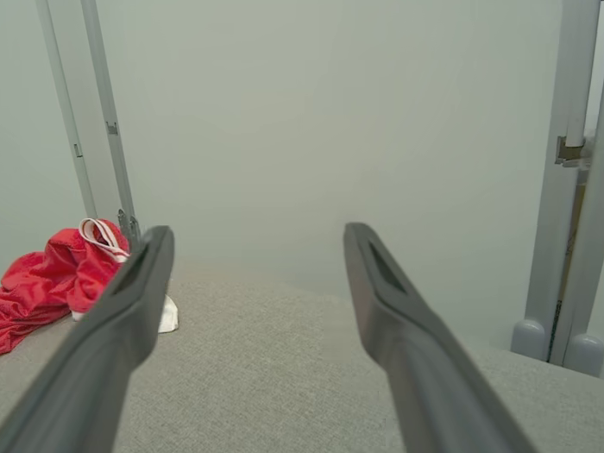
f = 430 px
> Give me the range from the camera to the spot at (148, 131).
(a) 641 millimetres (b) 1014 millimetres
b
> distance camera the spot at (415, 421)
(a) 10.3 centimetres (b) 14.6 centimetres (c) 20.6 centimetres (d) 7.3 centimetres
d
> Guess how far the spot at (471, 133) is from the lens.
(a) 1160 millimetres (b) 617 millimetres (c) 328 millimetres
b
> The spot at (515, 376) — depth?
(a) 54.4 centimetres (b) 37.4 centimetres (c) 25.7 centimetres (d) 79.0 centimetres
b
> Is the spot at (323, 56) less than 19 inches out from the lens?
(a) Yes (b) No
b
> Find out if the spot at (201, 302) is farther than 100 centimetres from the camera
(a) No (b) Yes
a
